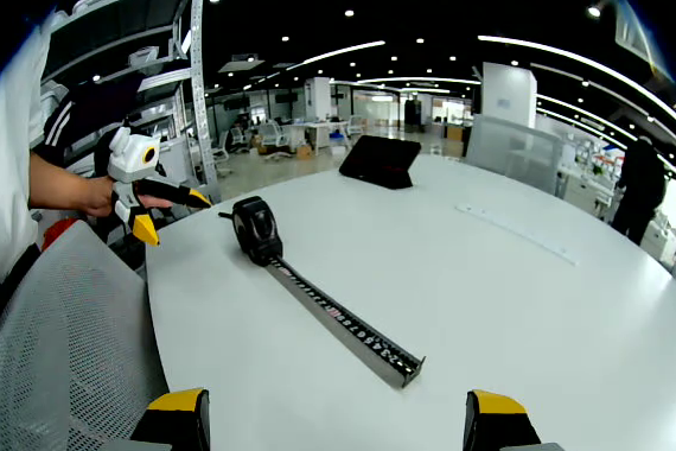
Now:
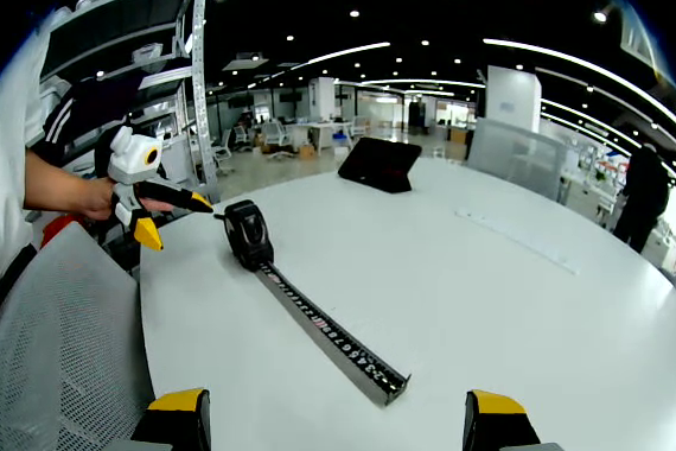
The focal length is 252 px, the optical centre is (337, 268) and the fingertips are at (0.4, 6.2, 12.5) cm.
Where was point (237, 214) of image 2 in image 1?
[247, 210]
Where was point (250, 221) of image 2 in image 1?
[260, 216]
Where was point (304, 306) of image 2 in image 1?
[316, 297]
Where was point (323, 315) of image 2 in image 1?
[336, 304]
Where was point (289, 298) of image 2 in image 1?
[302, 290]
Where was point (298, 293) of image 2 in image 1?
[309, 285]
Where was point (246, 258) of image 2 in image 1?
[255, 253]
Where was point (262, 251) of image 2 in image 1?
[271, 245]
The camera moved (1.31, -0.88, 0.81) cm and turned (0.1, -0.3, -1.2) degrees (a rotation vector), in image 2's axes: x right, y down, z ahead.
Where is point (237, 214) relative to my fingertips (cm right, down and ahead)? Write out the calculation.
Same point in image 1: (247, 210)
Lens distortion: small
With the camera's turn undone = (247, 210) rotated by (-0.1, 0.3, 1.2) degrees = (250, 209)
Shift in x = 250 - 237 = 13 px
Pixels from centre = 250 - 337 = -87 px
Depth = (focal length × move right - pixels from centre × move ahead) / shift = (252 × 1.31 - (-87) × 0.81) / 13 = (330.12 - (-70.47)) / 13 = 400.59 / 13 = 30.8 cm
Right of the camera ≈ -13.2 cm
Down from the camera ≈ -7.2 cm
From the fingertips = (right, down, depth) - fingertips = (-13.2, -7.2, 30.8) - (0.4, 6.2, 12.5) = (-13.6, -13.4, 18.3) cm
If I closed now, would that point be between the fingertips? no
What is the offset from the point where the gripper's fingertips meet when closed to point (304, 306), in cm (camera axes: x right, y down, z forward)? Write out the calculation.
Same point in image 1: (316, 297)
Lens distortion: small
With the camera's turn undone = (316, 297) rotated by (-0.1, 0.3, 1.2) degrees = (317, 297)
Shift in x = 317 - 304 = 13 px
Pixels from centre = 317 - 337 = -20 px
Depth = (focal length × move right - pixels from centre × move ahead) / shift = (252 × 1.31 - (-20) × 0.81) / 13 = (330.12 - (-16.2)) / 13 = 346.32 / 13 = 26.6 cm
Right of the camera = (x - centre x) × depth / focal length = (304 - 337) × 26.6 / 252 = -3.5 cm
Down from the camera = (y - centre y) × depth / focal length = (306 - 268) × 26.6 / 252 = 4.0 cm
From the fingertips = (right, down, depth) - fingertips = (-3.5, 4.0, 26.6) - (0.4, 6.2, 12.5) = (-3.9, -2.2, 14.1) cm
If I closed now, would that point be between the fingertips? no
